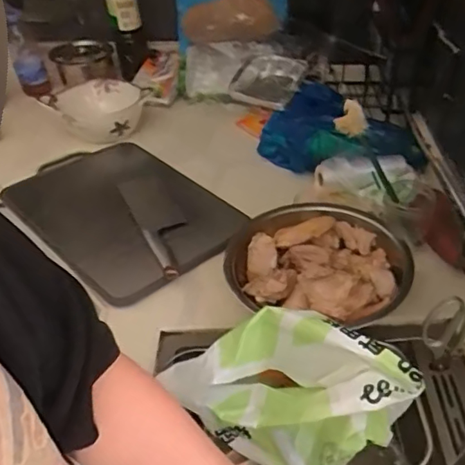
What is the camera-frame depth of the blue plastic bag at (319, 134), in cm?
101.5
